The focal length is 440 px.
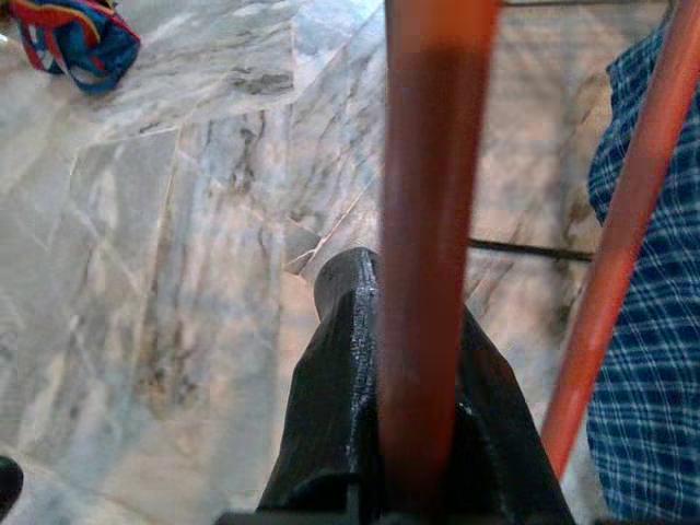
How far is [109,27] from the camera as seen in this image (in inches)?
47.33

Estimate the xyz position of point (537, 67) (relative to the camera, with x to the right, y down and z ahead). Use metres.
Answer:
(0.408, -0.419, 0.960)

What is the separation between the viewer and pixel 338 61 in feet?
3.598

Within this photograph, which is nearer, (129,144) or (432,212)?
(432,212)

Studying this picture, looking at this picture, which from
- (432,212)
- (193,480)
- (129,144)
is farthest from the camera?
(129,144)

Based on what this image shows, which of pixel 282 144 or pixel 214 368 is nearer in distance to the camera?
pixel 214 368

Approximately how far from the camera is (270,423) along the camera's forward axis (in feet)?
2.613

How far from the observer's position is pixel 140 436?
0.841 metres

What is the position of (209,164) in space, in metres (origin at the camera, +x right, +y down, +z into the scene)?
(-0.337, -0.227, 1.057)

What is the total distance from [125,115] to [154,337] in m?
0.652

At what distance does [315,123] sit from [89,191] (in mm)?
603

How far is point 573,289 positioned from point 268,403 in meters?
0.580

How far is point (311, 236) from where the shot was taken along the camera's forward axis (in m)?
0.921

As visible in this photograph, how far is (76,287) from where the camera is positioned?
1.008 meters

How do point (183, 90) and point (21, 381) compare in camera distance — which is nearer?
point (21, 381)

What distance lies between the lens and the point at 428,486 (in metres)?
0.060

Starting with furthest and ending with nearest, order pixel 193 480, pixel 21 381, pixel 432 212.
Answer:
pixel 21 381, pixel 193 480, pixel 432 212

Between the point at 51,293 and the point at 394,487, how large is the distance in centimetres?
118.2

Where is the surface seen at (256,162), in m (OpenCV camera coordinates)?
(-0.218, -0.225, 1.029)

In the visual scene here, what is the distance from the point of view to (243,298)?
2.962 feet

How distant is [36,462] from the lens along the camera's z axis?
868 mm

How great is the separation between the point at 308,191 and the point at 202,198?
258mm

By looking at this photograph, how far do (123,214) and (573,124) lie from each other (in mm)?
1024
